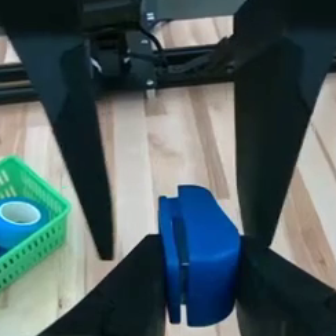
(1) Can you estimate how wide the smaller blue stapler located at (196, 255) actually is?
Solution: around 1.6 cm
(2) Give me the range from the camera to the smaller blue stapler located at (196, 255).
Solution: around 8.9 cm
